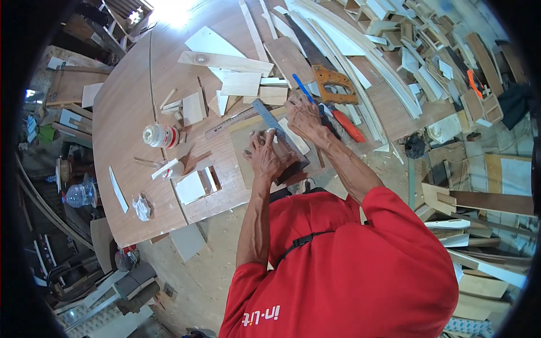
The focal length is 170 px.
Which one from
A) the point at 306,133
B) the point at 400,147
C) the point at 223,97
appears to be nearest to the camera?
the point at 306,133

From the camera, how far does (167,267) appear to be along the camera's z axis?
4.866 feet

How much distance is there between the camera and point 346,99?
17.18 inches

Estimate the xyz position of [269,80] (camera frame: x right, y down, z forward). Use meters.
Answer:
(-0.032, -0.298, 0.488)

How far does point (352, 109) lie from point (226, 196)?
491 millimetres

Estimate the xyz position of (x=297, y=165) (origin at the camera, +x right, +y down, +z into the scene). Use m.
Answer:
(0.051, -0.028, 0.498)

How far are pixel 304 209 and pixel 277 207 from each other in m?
0.14

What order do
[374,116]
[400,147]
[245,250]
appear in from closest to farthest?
[245,250]
[374,116]
[400,147]

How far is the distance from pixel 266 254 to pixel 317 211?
0.590 feet

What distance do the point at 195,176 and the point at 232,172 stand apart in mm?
122

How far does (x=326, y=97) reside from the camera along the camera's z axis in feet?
1.47

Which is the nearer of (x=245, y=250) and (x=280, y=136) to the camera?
(x=245, y=250)

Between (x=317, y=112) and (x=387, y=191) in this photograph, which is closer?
(x=387, y=191)

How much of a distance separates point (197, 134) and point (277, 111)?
0.966ft

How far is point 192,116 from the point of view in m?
0.55

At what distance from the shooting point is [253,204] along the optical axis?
1.307 feet

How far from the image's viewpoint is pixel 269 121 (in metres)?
0.50

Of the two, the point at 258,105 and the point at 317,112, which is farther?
the point at 258,105

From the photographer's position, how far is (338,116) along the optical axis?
1.572 ft

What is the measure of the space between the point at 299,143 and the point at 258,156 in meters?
0.13

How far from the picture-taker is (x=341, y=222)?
0.40 meters

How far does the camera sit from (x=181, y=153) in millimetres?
565

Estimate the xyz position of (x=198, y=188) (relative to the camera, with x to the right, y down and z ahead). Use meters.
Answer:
(-0.260, 0.042, 0.512)
